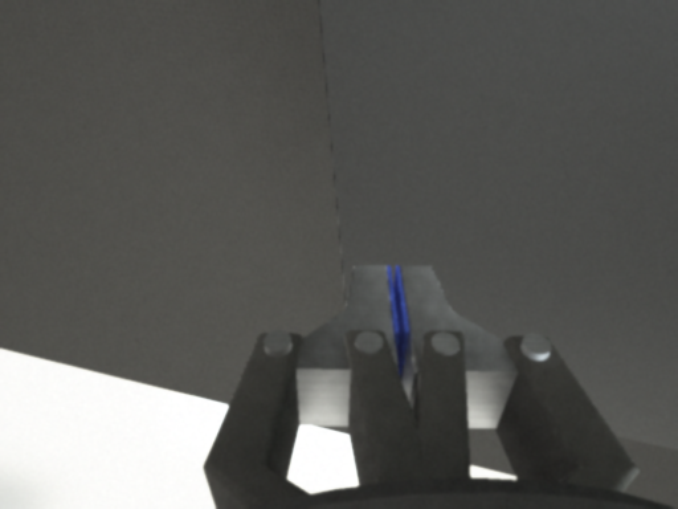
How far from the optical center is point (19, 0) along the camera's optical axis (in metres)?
1.250

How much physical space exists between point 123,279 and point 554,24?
266.8 centimetres

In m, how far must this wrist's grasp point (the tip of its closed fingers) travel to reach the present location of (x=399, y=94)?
0.366

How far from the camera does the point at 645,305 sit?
602mm

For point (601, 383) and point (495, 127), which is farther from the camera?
point (601, 383)

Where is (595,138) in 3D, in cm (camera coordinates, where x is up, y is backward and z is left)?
(10.2, -42.1, -22.5)

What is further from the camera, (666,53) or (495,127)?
(495,127)

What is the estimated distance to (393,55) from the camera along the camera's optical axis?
0.402m

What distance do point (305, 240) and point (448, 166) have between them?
1.393 m

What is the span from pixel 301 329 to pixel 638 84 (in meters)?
2.339

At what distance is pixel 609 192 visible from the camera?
46.7 centimetres

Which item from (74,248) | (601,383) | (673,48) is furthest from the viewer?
(74,248)

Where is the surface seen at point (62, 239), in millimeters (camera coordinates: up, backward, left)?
(76, -2404, 1386)

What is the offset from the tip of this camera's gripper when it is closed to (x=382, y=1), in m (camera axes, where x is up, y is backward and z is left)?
(0.202, -0.263, -0.022)

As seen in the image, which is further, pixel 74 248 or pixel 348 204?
pixel 74 248

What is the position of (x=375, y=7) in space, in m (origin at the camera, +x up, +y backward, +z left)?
(0.192, -0.372, -0.028)

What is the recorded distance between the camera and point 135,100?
1449 millimetres

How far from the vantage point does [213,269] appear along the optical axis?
2.268 metres

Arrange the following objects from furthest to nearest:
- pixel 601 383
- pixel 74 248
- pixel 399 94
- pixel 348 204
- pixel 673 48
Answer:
pixel 74 248 > pixel 601 383 > pixel 348 204 > pixel 399 94 > pixel 673 48

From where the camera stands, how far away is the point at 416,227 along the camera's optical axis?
1.923 ft

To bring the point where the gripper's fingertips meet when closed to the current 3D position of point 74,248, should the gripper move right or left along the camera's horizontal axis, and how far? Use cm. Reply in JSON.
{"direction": "left", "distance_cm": 136.9}

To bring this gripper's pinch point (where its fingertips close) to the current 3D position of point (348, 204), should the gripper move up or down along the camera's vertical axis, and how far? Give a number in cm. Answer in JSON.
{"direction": "up", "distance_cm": 6.9}

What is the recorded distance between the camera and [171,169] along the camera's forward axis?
1.693 meters

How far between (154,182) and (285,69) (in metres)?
0.815

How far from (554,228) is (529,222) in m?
0.028

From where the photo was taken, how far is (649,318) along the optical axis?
62.4 cm

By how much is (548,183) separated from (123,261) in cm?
236.8
